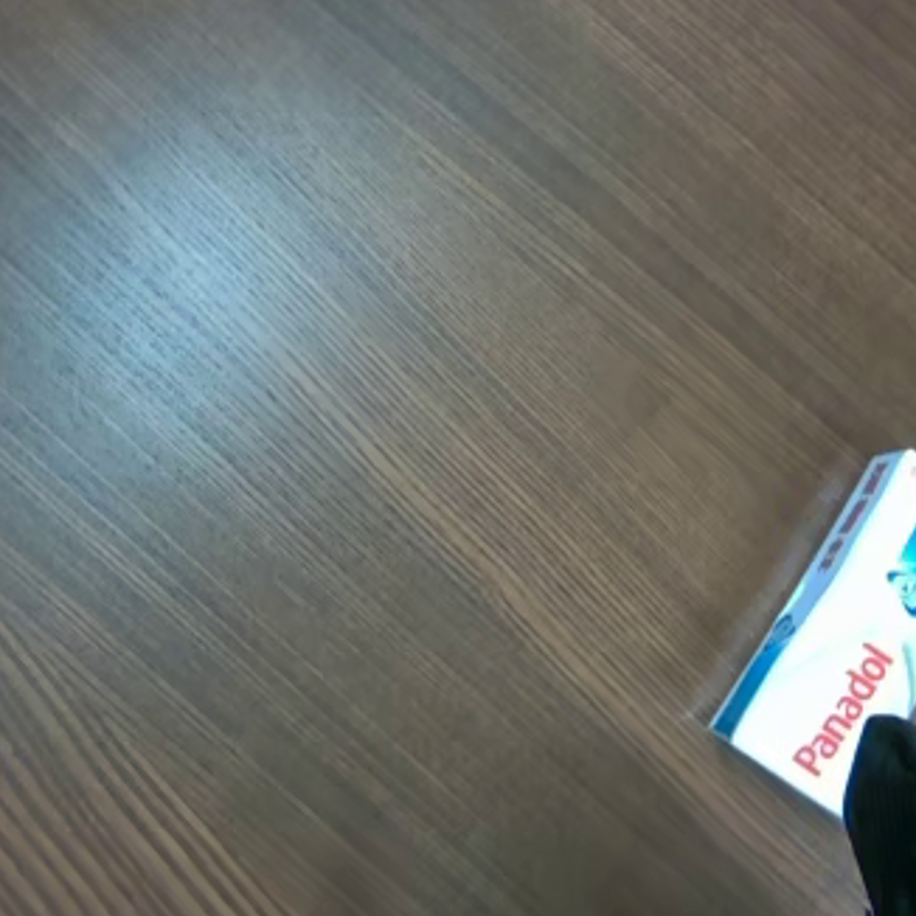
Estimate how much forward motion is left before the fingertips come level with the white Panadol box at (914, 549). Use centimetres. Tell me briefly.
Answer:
Close to 19.1cm.
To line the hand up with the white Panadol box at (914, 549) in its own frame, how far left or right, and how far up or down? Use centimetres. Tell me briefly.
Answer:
It's 17.1cm right and 9.7cm down.
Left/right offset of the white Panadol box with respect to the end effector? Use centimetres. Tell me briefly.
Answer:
Should be 17.1cm right.
